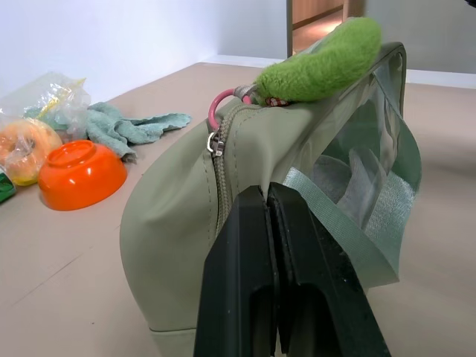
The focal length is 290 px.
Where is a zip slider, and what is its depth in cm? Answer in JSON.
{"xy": [216, 145], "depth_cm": 11.2}
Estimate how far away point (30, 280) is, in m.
0.26
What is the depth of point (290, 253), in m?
0.06
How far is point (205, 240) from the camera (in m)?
0.12
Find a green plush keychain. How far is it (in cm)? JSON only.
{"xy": [338, 61], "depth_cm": 11.0}
